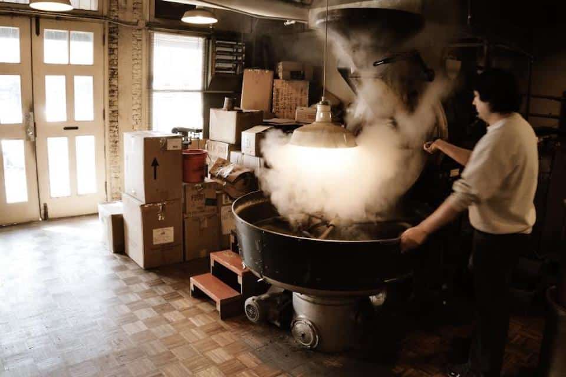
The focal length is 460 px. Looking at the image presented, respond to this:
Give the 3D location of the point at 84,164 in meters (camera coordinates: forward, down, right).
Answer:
(5.89, -0.31, -2.52)

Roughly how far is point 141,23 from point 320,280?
4.80 metres

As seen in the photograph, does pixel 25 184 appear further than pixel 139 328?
Yes

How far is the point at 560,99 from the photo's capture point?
375 cm

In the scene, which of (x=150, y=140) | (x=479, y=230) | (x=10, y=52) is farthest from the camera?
(x=10, y=52)

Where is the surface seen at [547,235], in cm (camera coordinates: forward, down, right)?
(435, 44, 248)

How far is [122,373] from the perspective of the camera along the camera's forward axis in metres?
2.70

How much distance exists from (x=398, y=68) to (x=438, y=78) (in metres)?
0.46

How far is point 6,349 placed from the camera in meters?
2.90

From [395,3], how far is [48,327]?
3.20m

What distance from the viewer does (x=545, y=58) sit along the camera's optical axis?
4.12 m

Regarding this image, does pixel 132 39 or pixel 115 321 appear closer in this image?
pixel 115 321

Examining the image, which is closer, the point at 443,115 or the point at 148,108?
the point at 443,115

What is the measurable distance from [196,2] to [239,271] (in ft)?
6.70

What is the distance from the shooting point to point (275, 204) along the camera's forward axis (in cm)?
348

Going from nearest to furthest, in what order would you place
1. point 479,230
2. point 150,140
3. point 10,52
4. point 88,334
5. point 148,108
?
point 479,230
point 88,334
point 150,140
point 10,52
point 148,108

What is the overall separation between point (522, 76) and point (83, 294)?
13.9 ft

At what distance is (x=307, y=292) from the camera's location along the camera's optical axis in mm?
2572

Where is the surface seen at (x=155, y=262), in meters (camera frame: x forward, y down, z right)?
(4.30, 0.68, -1.18)

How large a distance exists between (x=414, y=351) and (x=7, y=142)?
16.1 ft

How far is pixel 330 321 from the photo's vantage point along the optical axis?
290 centimetres

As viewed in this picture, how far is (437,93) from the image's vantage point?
3545 millimetres

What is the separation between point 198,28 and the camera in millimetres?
6469
